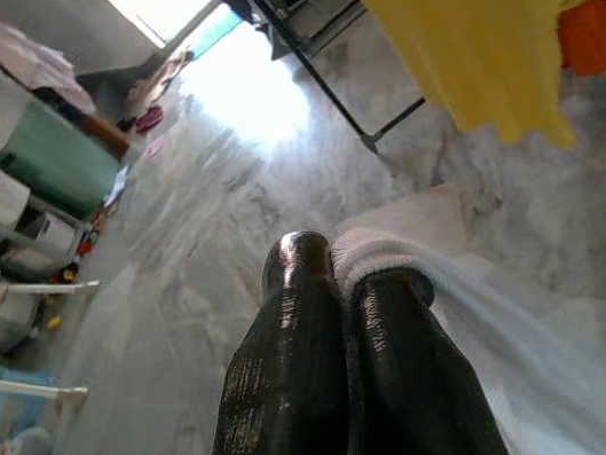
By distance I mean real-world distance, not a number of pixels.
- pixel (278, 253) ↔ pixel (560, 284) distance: 895 mm
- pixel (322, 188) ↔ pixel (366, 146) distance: 176 mm
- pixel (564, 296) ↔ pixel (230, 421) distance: 909 mm
